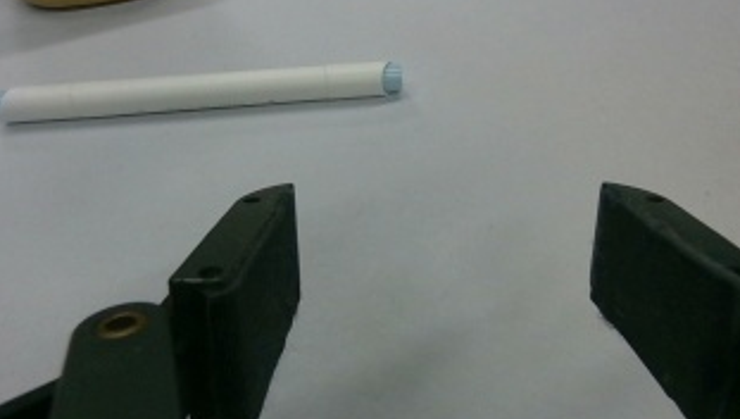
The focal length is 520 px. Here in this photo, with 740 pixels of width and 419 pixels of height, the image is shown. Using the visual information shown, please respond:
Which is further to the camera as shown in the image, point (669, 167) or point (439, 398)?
point (669, 167)

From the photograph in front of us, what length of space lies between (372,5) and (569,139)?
112mm

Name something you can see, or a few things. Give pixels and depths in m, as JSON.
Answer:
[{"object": "white marker", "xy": [196, 91], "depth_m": 0.186}]

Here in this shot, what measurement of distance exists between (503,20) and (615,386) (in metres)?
0.163

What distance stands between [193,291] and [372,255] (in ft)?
0.293

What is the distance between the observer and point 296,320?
14.3 cm

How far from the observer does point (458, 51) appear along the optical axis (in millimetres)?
213

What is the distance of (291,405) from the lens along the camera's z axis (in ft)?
0.426

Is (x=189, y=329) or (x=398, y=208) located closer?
(x=189, y=329)

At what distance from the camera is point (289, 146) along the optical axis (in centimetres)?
18.2

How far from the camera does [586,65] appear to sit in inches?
8.13

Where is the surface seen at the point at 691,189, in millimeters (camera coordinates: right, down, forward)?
(109, -7, 167)

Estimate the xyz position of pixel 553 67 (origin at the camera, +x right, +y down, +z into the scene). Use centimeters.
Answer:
(7.6, -5.9, 20.6)

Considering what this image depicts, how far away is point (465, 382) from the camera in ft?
0.434

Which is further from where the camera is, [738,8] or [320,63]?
[738,8]

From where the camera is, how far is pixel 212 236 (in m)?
0.082

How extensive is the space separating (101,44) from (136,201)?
9.1cm

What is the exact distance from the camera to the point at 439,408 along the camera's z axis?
0.422 feet
